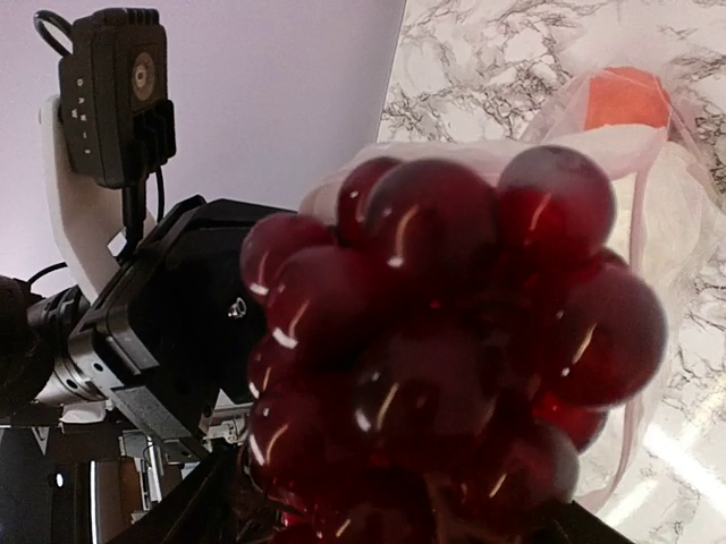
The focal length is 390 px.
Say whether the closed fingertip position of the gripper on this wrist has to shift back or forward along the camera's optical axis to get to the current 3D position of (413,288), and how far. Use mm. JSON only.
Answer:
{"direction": "back", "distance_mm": 29}

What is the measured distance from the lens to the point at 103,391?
0.327 ft

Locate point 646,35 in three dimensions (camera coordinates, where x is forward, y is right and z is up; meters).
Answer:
(0.224, 0.247, 0.197)

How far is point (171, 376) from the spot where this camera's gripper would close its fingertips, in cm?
6.2

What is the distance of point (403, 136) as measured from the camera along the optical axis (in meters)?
0.551

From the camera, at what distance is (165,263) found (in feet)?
0.362

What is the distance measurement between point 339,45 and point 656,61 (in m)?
0.488

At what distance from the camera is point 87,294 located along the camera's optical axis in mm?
110

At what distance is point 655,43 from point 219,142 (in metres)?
0.579

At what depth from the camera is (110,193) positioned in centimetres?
12.2

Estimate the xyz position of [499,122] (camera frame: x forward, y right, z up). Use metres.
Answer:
(0.389, 0.160, 0.159)

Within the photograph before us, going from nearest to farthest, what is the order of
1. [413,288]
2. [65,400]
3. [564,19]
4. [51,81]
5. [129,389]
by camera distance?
[413,288], [129,389], [65,400], [564,19], [51,81]

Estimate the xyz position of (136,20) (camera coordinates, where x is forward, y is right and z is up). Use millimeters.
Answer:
(86, -63, 72)

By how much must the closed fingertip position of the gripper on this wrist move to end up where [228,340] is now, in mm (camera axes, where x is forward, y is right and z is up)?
(31, -43, 28)

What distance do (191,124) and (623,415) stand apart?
0.656 meters

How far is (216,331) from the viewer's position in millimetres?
122

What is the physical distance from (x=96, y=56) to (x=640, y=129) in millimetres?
287

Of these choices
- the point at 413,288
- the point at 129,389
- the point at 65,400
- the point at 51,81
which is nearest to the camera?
the point at 413,288

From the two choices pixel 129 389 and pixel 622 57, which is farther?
pixel 622 57

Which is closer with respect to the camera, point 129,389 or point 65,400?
point 129,389

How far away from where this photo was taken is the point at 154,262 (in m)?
0.110

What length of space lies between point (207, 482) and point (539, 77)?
41.8cm

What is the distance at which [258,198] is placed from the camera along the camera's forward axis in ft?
2.073

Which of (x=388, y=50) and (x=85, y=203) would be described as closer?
(x=85, y=203)

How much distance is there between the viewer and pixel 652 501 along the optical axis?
0.221 m

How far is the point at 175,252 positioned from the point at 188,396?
0.046 m

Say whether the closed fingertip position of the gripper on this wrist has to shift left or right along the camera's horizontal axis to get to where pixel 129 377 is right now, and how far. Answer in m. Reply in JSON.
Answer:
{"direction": "left", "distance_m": 0.067}
